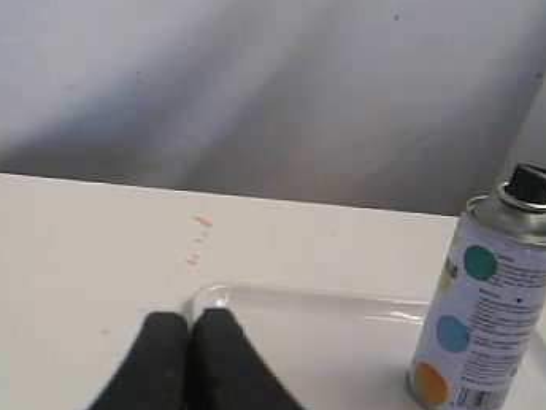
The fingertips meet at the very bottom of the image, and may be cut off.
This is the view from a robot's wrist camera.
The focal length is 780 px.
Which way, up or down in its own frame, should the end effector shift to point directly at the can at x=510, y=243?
Down.
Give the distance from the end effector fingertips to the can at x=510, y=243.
38.7 centimeters.
